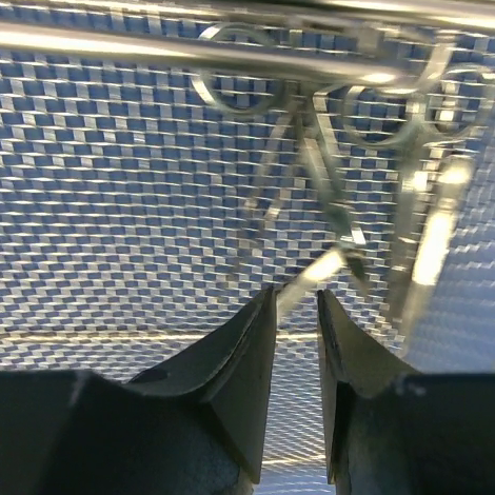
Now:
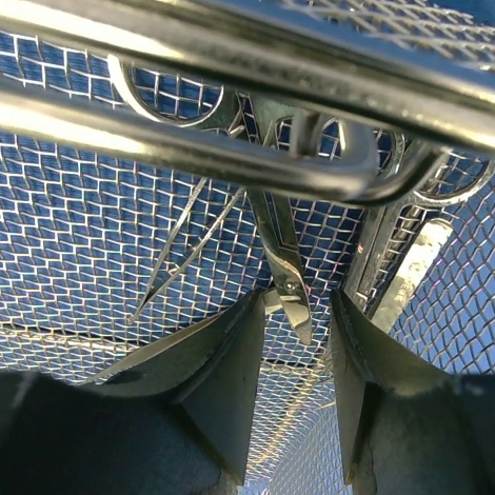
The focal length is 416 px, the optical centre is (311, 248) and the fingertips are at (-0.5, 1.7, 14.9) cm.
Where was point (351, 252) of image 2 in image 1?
[390, 201]
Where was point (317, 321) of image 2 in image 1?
[372, 275]
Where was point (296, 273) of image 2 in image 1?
[347, 230]
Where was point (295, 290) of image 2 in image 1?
[349, 247]
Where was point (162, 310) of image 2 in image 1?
[240, 287]
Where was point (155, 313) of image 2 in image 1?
[234, 292]
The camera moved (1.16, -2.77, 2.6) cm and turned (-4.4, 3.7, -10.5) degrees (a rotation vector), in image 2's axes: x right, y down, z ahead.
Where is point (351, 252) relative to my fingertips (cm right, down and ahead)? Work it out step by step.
Same point in image 1: (390, 201)
Lens distortion: small
Without the rotation = (390, 201) rotated by (4.4, -3.7, 10.5) degrees = (373, 182)
Shift in y = 182 - 252 = -70 px
Pixels from centre = 182 - 248 = -66 px
Depth = (focal length * move down - pixels from centre * move ahead) / shift = (416 * (-2.77) - (-66) * 2.6) / (-70) = (-1152.32 - (-171.6)) / (-70) = -980.72 / (-70) = 14.0 cm
Right of the camera = (x - centre x) * depth / focal length = (351 - 311) * 14.0 / 416 = 1.3 cm
Down from the camera = (y - centre y) * depth / focal length = (252 - 248) * 14.0 / 416 = 0.1 cm
From the fingertips = (right, down, depth) - fingertips = (1.3, 0.1, 14.0) - (-0.5, 1.7, 14.9) = (1.8, -1.6, -0.9) cm
Is that point where the fingertips would close? maybe
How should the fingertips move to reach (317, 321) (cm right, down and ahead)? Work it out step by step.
Same point in image 1: (372, 275)
Lens distortion: small
Without the rotation = (372, 275) rotated by (4.4, -3.7, 10.5) degrees = (342, 251)
Shift in y = 251 - 321 = -70 px
Pixels from centre = 251 - 248 = 3 px
Depth = (focal length * move down - pixels from centre * move ahead) / shift = (416 * (-2.77) - 3 * 2.6) / (-70) = (-1152.32 - 7.8) / (-70) = -1160.12 / (-70) = 16.6 cm
Right of the camera = (x - centre x) * depth / focal length = (317 - 311) * 16.6 / 416 = 0.2 cm
Down from the camera = (y - centre y) * depth / focal length = (321 - 248) * 16.6 / 416 = 2.9 cm
From the fingertips = (right, down, depth) - fingertips = (0.2, 2.9, 16.6) - (-0.5, 1.7, 14.9) = (0.7, 1.2, 1.7) cm
Is that point where the fingertips would close? no
